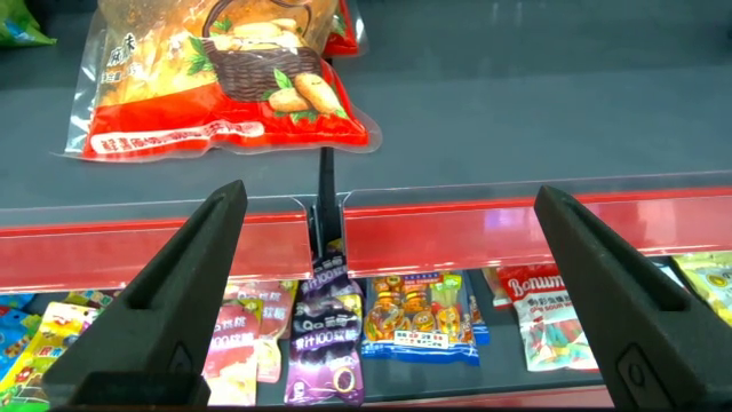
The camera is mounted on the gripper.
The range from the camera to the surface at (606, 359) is 9.2 centimetres.
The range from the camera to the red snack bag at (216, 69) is 18.4 centimetres.
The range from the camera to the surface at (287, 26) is 17.9 centimetres.
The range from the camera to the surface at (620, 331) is 8.8 centimetres.
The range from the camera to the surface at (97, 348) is 6.8 centimetres.
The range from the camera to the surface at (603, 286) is 9.4 centimetres.
